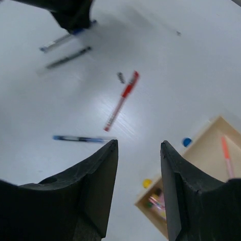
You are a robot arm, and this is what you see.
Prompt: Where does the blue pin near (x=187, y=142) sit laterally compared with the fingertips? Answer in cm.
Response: 8.2 right

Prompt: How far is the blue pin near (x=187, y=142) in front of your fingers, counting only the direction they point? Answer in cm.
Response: 13.4

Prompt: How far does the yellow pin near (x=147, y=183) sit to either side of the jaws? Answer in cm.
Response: 0.6 right

